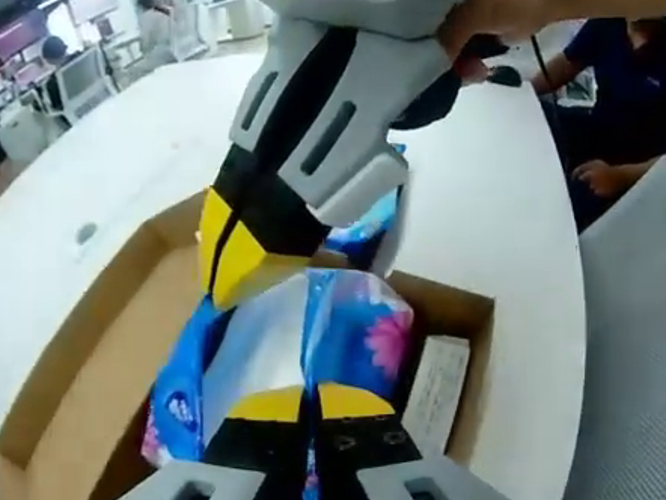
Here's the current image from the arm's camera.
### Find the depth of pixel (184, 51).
2.562 meters.

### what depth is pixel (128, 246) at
0.261 meters.

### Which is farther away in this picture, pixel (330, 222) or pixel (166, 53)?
Pixel (166, 53).

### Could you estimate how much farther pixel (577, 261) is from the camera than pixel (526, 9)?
0.188 meters.

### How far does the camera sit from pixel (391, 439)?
0.070 meters.

